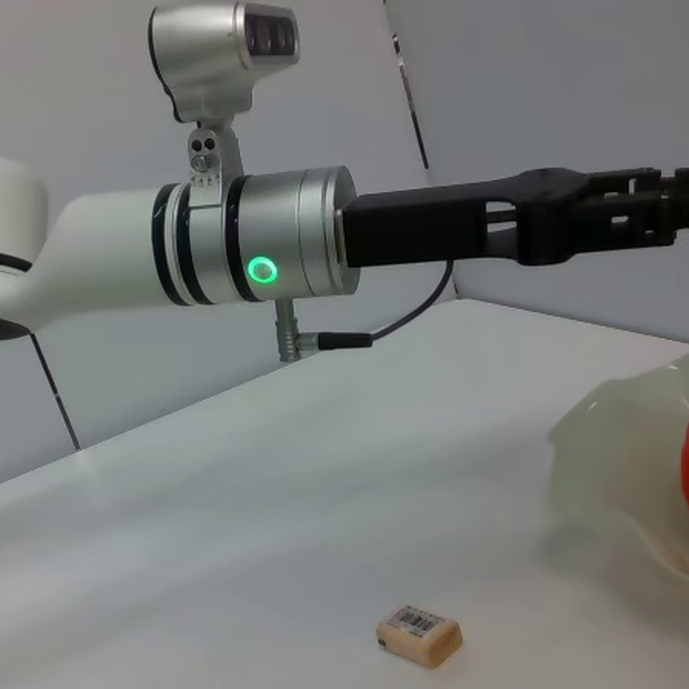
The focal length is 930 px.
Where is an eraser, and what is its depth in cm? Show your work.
Position in the image: (419, 634)
Edge pixels: (379, 623), (458, 650)
Apparent span = √((458 − 379)² + (650 − 623)²) = 83 px
Real span ≈ 3.6 cm
Depth = focal length × real span ÷ apparent span = 930 × 3.6 ÷ 83 = 40.3 cm
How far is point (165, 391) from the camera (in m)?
0.873
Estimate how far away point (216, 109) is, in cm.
41.4
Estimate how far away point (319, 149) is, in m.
0.862
